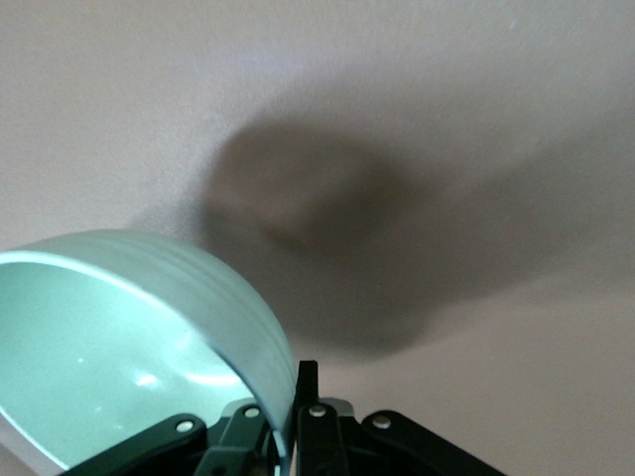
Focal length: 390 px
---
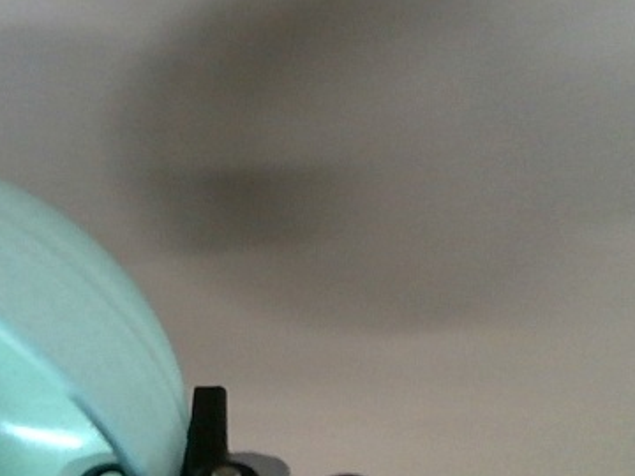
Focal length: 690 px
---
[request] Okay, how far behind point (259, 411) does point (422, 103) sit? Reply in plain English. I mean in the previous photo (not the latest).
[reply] Just about 2.4 centimeters.
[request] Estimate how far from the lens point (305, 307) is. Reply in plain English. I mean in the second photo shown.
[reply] The depth is 26.5 centimeters.
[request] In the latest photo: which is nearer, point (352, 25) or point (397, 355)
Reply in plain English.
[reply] Point (352, 25) is closer to the camera.
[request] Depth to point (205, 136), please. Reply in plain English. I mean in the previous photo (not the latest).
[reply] That's 17.3 centimeters.
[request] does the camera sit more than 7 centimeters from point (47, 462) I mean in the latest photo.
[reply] yes
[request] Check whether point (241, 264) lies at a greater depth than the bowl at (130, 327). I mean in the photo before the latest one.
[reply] yes
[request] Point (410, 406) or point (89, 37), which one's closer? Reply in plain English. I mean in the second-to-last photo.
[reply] Point (89, 37) is closer.
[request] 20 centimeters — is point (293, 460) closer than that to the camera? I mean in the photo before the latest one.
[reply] yes
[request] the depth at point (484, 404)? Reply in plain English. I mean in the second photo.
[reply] That's 28.1 centimeters.
